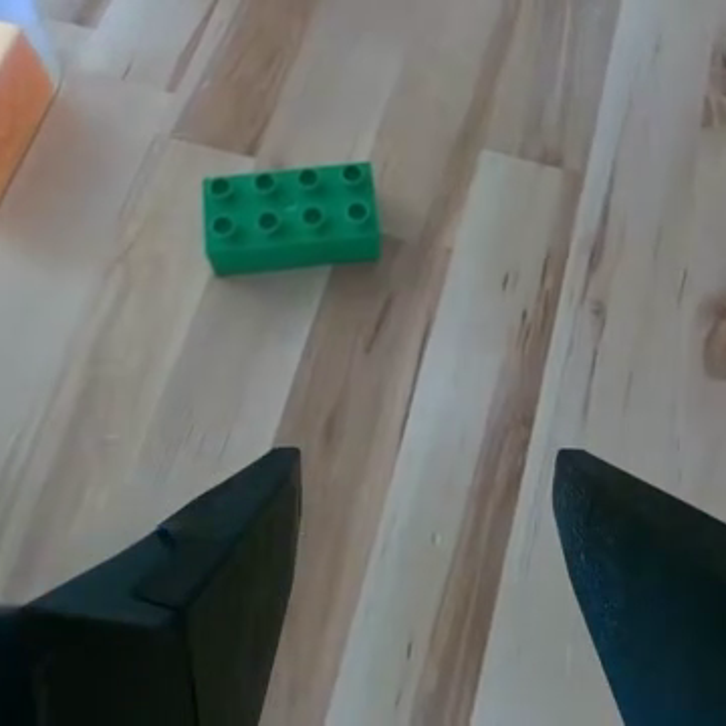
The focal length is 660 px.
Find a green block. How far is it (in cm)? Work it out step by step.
Location: (291, 218)
Opposite edges: (206, 227), (376, 210)
Size in pixels = √((376 - 206)² + (227 - 210)²) = 171 px
Real size ≈ 6.2 cm
Depth = focal length × real size / size in pixels = 660 × 6.2 / 171 = 23.9 cm
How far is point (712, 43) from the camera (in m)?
0.293
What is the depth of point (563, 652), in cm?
21.6
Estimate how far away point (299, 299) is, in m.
0.252
